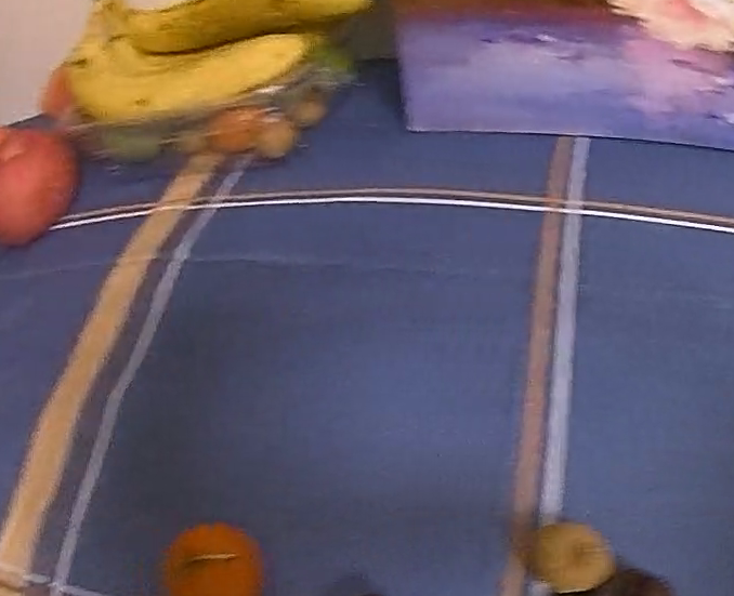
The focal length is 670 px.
Q: Along the viewing direction, how far away is the spot at x=644, y=78? Measure in mm. A rough figure will do. Spell it out.
A: three hundred twenty-six millimetres
Q: Report the depth value at the spot at x=346, y=145. Measure in mm. A rough figure will do. Spell it out.
A: three hundred ninety-two millimetres
Q: Using depth, how far is the spot at x=60, y=423 from the spot at x=346, y=145? Measure in mm. A rough figure will do. Spell it out.
A: two hundred nineteen millimetres
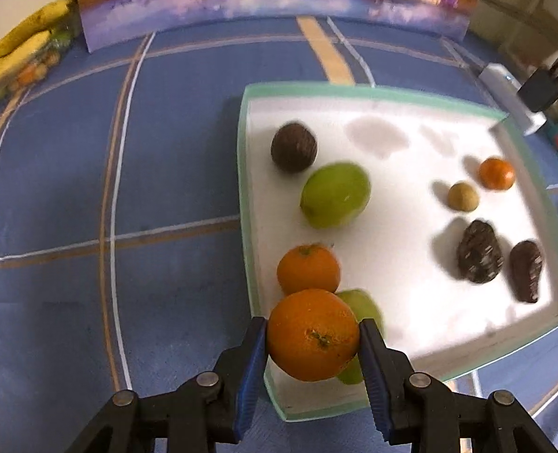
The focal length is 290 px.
Q: Along the viewing direction, how far away is the spot at x=350, y=431? Measure in mm. A rough figure will do. Spell it out.
A: one hundred forty millimetres
Q: Report the depth value at the spot at x=77, y=180. Measure in mm. A rough figure will do. Spell it out.
A: one hundred ninety-nine millimetres
Q: Using depth, how far is the spot at x=454, y=163 from the spot at x=363, y=43? Measure in mm. A rough figure will do. Spell it out.
A: one hundred ninety-two millimetres
